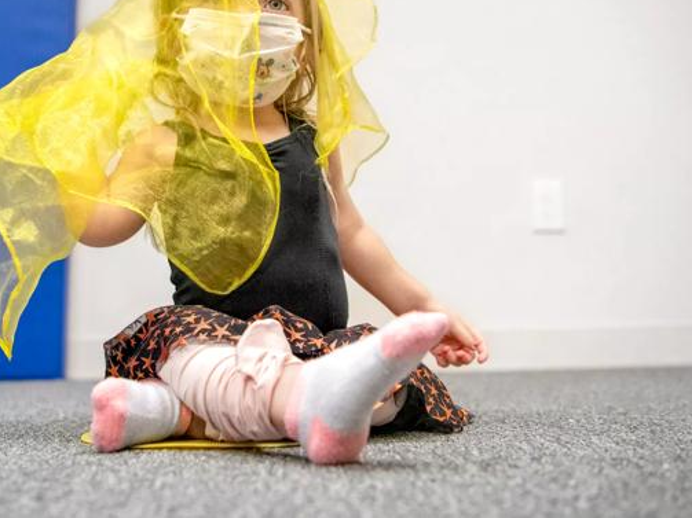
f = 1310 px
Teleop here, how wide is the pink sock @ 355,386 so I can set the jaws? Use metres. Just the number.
0.06
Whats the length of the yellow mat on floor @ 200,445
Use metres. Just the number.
0.24
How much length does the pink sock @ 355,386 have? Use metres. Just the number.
0.18
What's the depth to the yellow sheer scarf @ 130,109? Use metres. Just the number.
1.49
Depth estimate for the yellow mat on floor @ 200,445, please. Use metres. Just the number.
1.39
